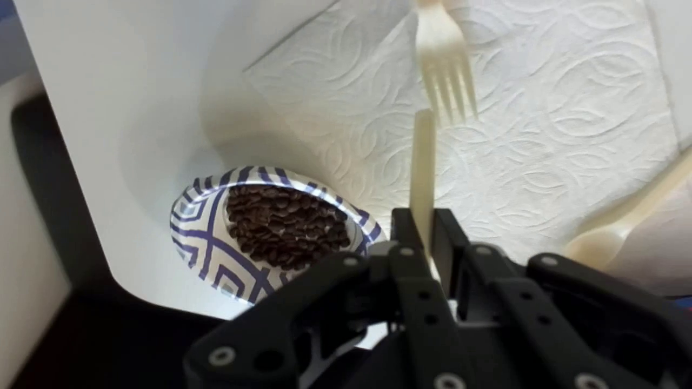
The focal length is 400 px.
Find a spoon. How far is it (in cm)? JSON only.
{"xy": [592, 249], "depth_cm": 27.3}
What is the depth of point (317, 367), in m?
0.106
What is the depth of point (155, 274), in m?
0.366
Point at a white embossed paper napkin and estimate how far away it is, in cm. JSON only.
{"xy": [570, 141], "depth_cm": 22.8}
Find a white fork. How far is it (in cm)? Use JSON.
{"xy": [440, 42], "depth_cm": 19.3}
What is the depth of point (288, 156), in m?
0.255
